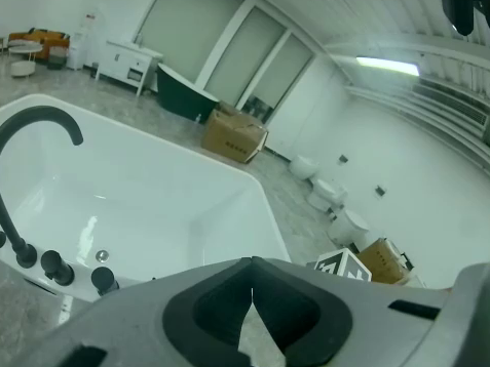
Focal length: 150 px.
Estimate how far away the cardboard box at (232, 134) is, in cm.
216.6
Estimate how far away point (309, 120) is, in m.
3.688
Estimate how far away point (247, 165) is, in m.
2.509
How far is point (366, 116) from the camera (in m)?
2.986
